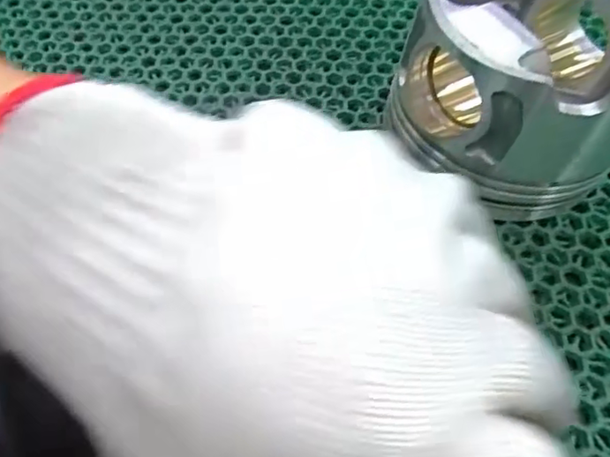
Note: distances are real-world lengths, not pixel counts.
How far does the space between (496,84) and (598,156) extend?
6.4 cm

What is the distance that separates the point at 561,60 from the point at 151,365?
0.269 m

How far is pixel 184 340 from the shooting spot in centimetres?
9.8

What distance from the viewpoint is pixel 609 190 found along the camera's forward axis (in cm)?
31.5

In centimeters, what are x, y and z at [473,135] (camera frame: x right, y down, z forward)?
(7.0, -4.1, 25.7)

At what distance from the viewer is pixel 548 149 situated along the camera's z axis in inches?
10.18

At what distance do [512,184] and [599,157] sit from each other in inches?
1.40

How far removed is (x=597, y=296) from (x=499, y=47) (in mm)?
124

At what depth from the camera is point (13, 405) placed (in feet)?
1.314

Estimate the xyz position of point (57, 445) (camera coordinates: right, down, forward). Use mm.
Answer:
(-197, 171, 424)

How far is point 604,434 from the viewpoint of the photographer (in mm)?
248

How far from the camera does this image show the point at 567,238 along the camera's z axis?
29.6cm

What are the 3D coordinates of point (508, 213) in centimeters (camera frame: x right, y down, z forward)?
(9.6, -0.8, 29.3)

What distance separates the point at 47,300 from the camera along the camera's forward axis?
0.098m

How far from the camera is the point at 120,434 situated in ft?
0.357

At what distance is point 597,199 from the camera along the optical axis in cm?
31.0
